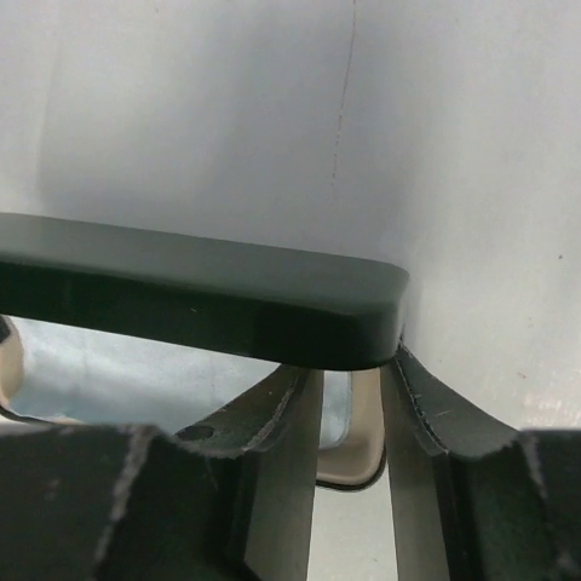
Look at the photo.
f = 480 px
Sideways adjustment for the light blue cloth located at (86, 375)? Answer: left: 11.3 centimetres
how much further does the gripper need to advance to be level with the light blue cloth located at (86, 375) Answer: 1.8 centimetres
